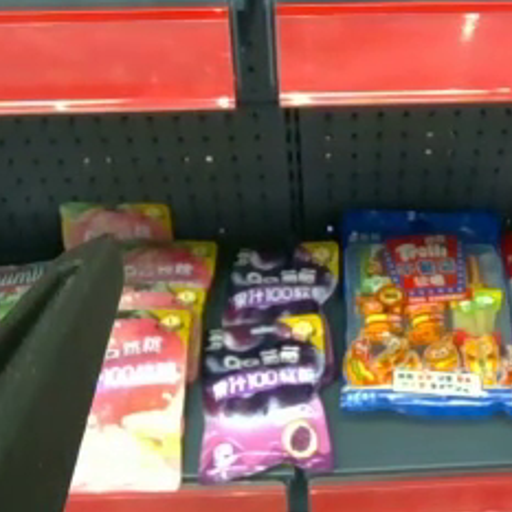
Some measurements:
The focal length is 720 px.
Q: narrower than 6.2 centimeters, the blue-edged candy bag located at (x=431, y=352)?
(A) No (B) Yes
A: A
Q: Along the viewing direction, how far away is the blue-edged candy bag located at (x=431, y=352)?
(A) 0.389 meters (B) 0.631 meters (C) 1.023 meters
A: B
